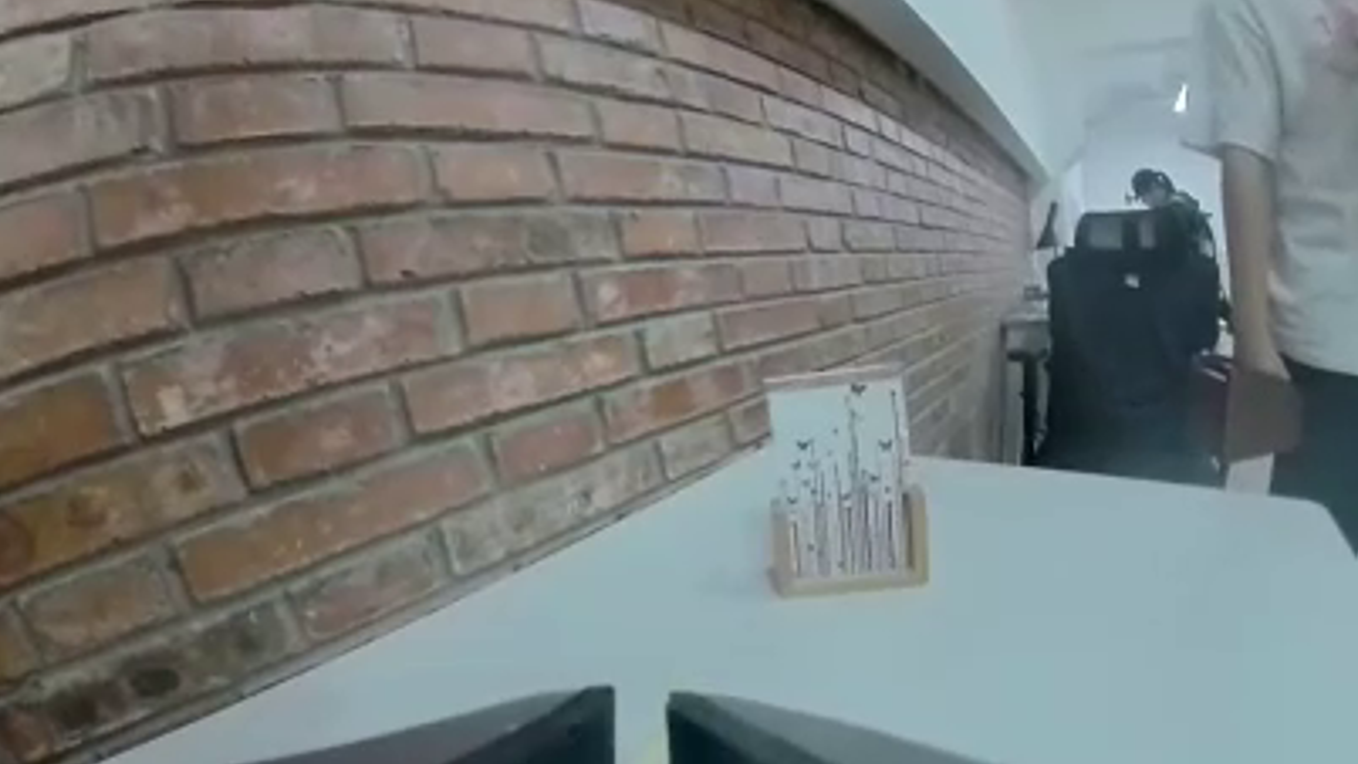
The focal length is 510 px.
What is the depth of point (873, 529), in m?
0.322
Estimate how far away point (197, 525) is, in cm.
25.9
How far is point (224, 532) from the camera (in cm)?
27.1
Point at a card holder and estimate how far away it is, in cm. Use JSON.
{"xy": [846, 491], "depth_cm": 32.5}
